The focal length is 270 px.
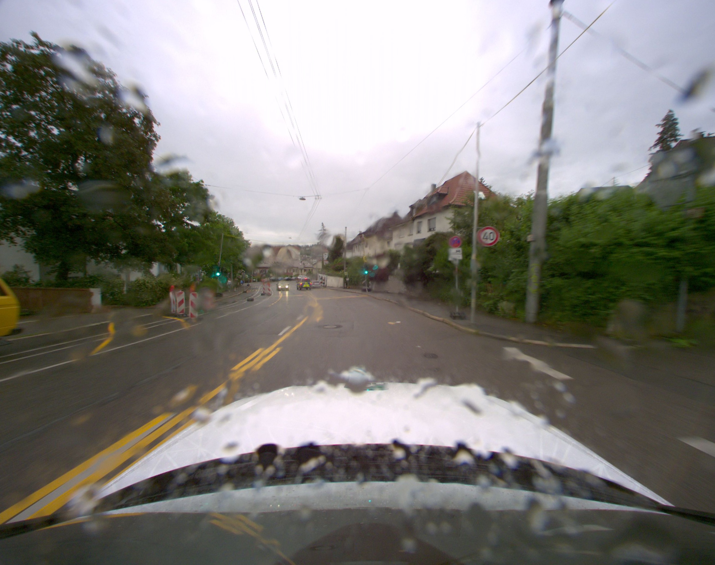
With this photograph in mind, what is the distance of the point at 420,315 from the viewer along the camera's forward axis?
11206mm

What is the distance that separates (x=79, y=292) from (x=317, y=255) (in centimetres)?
5526

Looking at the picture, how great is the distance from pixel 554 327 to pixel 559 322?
261 millimetres

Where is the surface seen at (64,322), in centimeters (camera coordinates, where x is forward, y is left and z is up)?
(1040, 1160, -158)

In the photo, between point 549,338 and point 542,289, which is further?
point 542,289

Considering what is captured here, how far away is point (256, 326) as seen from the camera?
30.7 ft

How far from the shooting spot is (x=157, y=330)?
8916 mm

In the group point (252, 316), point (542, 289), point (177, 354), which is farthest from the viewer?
point (252, 316)

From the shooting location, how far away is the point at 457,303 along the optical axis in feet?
46.1

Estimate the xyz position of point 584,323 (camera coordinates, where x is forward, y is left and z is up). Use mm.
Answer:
(6820, -5670, -1061)

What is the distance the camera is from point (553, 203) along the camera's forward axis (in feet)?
30.2

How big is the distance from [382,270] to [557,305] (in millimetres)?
21363

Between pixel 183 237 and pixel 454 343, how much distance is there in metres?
23.8

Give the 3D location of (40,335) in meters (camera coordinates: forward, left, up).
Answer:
(8.44, 10.16, -1.69)

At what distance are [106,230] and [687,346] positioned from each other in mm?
25840

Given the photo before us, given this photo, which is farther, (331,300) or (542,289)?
(331,300)

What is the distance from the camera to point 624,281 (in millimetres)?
5897

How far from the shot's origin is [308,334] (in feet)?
25.5

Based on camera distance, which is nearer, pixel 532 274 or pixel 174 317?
pixel 532 274

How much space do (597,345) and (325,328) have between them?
22.5 ft

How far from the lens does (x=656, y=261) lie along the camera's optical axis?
5611mm

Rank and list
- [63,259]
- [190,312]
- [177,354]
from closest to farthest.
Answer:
[177,354]
[190,312]
[63,259]

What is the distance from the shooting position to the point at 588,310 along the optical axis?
22.0ft
